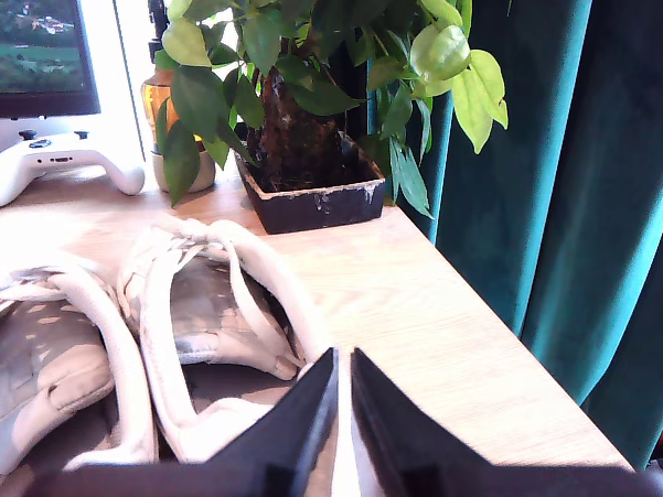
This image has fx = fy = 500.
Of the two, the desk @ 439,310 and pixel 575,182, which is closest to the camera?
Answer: the desk @ 439,310
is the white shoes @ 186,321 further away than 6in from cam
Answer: yes
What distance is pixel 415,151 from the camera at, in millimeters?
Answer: about 566mm
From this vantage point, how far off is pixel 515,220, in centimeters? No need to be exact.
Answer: about 66cm
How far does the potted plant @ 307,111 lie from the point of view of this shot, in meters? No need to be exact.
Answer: about 0.46m
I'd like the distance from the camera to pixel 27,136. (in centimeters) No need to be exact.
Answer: about 54cm
